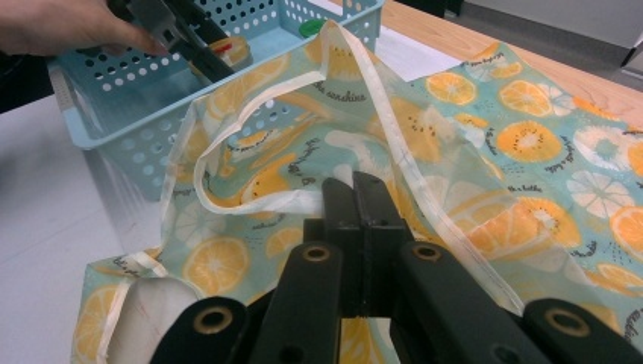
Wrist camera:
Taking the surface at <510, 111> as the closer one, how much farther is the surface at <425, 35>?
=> 6.1 in
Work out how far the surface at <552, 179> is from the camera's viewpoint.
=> 10.2 in
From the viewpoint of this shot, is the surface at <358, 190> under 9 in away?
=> Yep
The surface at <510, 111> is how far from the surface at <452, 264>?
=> 11.7 in
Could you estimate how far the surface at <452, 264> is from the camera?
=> 2.7 in
